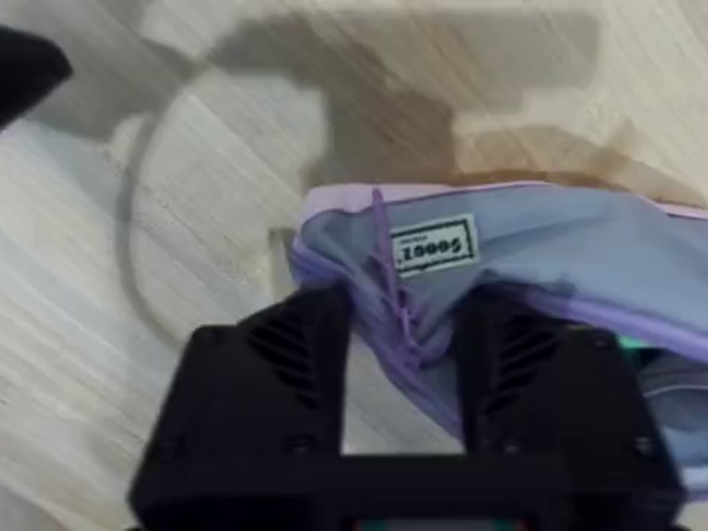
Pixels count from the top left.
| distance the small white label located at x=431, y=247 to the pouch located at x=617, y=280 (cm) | 7 |
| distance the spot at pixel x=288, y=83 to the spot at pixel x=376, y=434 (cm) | 19 |
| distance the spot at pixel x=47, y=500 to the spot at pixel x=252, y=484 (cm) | 27 |
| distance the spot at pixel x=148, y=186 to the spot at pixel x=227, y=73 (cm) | 6 |
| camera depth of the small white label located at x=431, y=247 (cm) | 21 |
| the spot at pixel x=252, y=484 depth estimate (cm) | 10 |
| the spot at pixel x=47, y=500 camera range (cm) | 31 |
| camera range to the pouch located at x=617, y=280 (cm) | 19 |
